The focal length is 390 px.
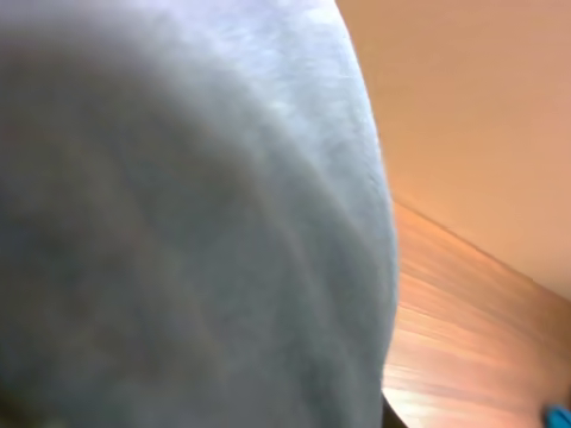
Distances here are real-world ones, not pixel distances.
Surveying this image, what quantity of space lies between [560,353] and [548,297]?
0.10 metres

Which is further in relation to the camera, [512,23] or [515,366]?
[515,366]

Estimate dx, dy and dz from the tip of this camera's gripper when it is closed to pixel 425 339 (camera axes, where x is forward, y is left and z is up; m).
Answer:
(0.355, -0.163, -0.115)

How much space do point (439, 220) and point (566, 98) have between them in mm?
247

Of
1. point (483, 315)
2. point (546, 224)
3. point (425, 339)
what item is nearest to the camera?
point (425, 339)

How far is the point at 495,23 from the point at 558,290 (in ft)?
2.21

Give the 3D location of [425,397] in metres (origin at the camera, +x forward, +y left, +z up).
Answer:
(0.419, -0.156, -0.205)

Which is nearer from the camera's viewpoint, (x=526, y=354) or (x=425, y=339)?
(x=425, y=339)

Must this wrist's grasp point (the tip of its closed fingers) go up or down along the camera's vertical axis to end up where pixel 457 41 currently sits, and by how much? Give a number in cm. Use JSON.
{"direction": "up", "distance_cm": 16.0}

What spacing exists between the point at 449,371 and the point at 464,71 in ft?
1.15

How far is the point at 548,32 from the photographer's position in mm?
256

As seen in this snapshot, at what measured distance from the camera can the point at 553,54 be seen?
270mm

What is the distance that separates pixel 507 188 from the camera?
0.43 meters

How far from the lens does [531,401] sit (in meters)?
0.56

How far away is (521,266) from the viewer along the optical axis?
2.096 feet

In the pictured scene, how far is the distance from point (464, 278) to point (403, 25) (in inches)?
15.62

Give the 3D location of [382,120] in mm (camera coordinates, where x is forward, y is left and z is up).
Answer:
(363, -93, 89)

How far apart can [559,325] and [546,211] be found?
0.39 meters

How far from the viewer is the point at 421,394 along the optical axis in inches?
16.41

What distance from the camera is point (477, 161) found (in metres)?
0.40

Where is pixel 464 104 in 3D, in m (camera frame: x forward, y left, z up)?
(0.327, -0.156, 0.096)

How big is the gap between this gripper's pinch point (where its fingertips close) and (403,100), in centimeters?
29.3

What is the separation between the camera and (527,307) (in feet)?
2.12

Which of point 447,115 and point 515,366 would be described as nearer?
point 447,115

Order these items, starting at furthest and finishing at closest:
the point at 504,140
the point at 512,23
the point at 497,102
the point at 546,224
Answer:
the point at 546,224 > the point at 504,140 > the point at 497,102 > the point at 512,23

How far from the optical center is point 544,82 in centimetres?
29.4
